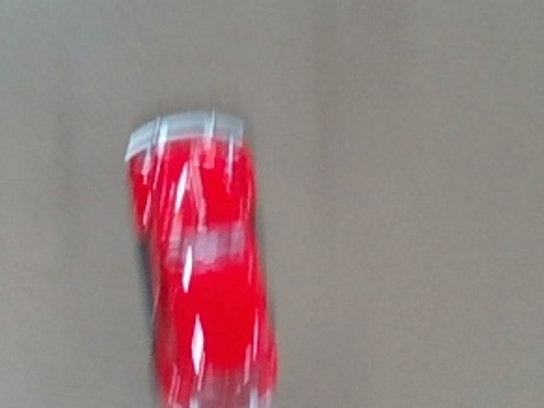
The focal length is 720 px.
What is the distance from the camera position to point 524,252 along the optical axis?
1.016ft

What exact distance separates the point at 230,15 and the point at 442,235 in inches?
4.79

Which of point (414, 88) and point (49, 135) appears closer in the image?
point (49, 135)

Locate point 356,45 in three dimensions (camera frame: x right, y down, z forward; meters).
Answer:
(0.032, -0.061, 0.289)

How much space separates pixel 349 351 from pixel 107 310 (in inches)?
3.89

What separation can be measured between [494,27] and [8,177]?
199mm

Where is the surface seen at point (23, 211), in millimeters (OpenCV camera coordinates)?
(-92, 3, 260)

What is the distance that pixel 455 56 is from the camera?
29.9cm

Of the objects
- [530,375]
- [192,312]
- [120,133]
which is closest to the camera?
[192,312]

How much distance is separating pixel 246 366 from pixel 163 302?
3.8cm

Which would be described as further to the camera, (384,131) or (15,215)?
(384,131)

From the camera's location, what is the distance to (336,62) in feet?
0.941

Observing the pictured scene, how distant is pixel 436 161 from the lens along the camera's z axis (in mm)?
299

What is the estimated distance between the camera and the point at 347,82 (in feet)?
0.946

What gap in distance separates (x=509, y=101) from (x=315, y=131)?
8.3 centimetres

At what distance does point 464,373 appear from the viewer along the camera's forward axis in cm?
30.5

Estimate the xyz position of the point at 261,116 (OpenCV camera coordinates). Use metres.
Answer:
(-0.004, -0.033, 0.280)

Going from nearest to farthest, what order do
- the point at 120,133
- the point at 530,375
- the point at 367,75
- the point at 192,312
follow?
the point at 192,312 → the point at 120,133 → the point at 367,75 → the point at 530,375

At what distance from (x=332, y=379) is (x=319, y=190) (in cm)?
7.6

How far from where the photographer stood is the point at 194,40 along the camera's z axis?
27.3 centimetres

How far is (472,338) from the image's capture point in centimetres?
30.6

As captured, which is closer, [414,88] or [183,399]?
[183,399]

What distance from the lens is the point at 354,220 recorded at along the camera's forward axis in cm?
29.1
